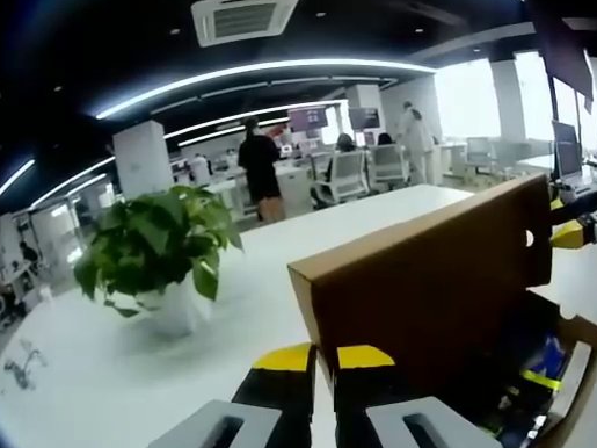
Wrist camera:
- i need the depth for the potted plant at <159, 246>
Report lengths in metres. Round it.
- Depth: 0.31 m.
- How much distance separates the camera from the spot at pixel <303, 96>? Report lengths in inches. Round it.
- The depth is 240 in.
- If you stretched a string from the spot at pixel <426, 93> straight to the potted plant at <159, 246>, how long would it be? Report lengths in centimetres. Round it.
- roughly 644 cm
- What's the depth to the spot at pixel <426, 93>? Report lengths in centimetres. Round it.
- Close to 481 cm.
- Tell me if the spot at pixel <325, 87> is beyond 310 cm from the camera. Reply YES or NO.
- YES
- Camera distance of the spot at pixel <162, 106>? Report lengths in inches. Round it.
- Maybe 165 in.
